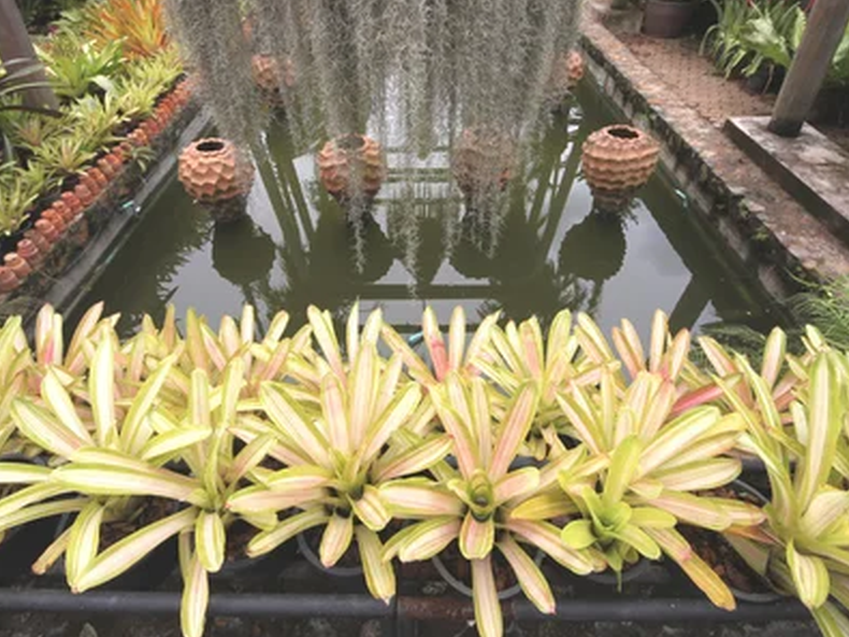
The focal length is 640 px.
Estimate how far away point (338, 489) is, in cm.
102.4
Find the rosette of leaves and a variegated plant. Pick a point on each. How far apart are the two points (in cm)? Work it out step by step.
Rosette of leaves: at (342, 450), depth ≈ 103.5 cm
Variegated plant: at (127, 470), depth ≈ 97.1 cm
Offset across the image ≈ 31.7 cm
Depth offset = 103.5 − 97.1 = 6.4 cm
Straight-line distance = √(offset across the image² + depth offset²) = √(31.7² + 6.4²) = 32.3 cm
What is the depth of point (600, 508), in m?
0.973
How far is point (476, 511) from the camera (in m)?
0.999
